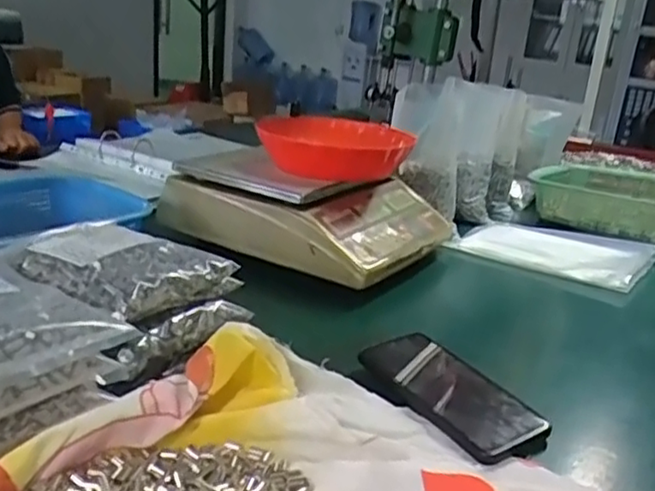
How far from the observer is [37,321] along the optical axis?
16.44 inches

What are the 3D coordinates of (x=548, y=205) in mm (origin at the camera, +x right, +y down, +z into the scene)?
(367, -66, 1087)

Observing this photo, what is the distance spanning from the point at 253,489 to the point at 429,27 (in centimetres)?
124.8

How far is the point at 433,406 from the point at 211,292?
212 mm

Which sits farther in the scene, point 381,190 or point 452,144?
point 452,144

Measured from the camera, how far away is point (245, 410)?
48.4cm

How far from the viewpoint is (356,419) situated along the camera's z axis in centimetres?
51.8

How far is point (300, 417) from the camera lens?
475mm

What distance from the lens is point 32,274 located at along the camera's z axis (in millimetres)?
518

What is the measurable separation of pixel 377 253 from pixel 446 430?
29.8 cm

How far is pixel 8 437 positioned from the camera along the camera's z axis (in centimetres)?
40.7

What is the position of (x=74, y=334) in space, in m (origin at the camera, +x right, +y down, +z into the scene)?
(-0.164, 0.058, 0.426)

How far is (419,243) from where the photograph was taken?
2.735 feet

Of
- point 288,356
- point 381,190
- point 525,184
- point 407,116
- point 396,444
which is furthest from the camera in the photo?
point 525,184

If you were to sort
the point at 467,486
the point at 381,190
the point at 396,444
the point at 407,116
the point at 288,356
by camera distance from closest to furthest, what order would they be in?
the point at 467,486 → the point at 396,444 → the point at 288,356 → the point at 381,190 → the point at 407,116

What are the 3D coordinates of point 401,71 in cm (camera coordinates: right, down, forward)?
(17.9, -41.8, 156.7)

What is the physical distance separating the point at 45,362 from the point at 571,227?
826 millimetres

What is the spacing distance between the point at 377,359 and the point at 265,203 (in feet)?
0.867

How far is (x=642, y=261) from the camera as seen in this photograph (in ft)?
2.945

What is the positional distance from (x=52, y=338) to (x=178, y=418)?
0.103 m

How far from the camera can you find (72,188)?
86.5 cm

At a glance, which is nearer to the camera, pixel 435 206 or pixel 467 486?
pixel 467 486

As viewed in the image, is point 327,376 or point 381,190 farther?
point 381,190
